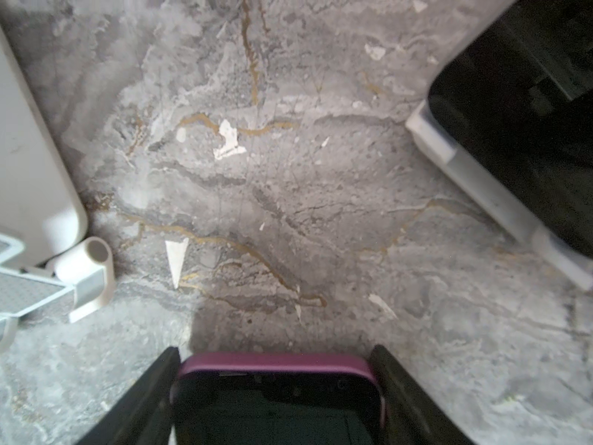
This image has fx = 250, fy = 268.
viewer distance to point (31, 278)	8.2 centimeters.
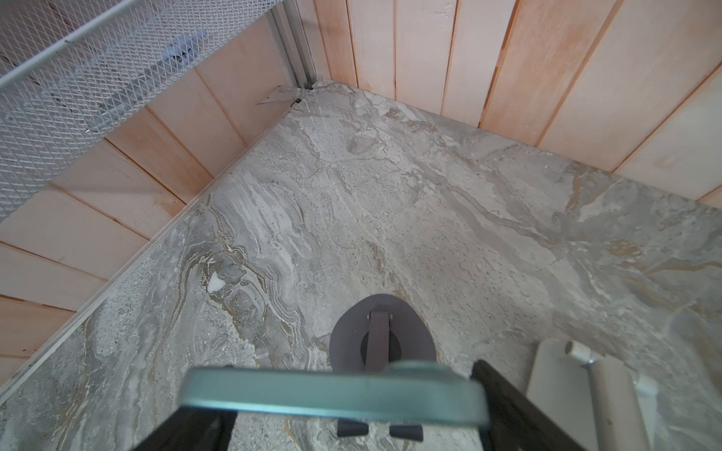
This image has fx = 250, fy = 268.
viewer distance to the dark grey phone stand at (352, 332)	21.8 centimeters.
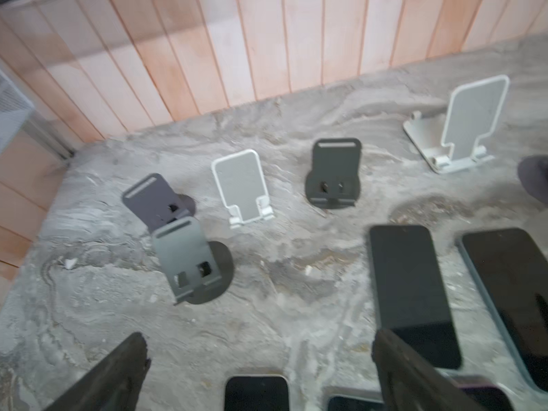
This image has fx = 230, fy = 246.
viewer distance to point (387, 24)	45.6 centimeters.
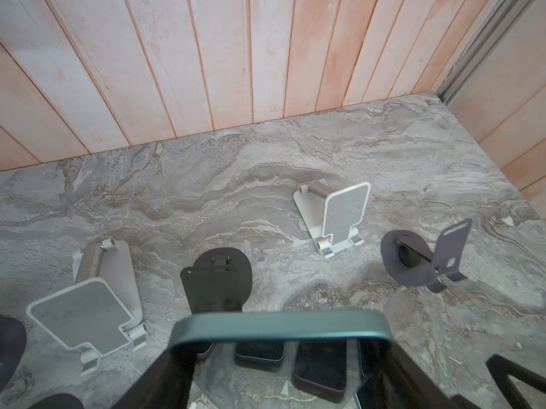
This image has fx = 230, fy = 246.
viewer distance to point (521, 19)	41.8 centimeters.
